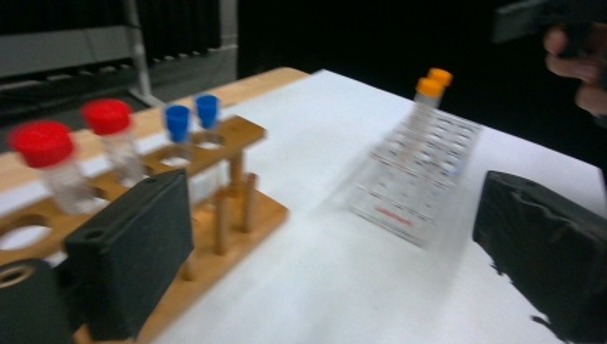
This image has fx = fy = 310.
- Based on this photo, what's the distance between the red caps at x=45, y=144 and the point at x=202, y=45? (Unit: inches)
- roughly 103.3 in
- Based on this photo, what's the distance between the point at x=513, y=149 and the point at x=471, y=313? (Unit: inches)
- roughly 13.3 in
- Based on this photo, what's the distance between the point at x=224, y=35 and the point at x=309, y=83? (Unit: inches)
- roughly 94.2 in
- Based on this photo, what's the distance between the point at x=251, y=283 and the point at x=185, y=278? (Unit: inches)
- roughly 1.9 in
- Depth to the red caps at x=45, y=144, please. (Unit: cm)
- Around 12.8 cm.
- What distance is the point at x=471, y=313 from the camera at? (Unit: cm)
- 24.1 cm or so.
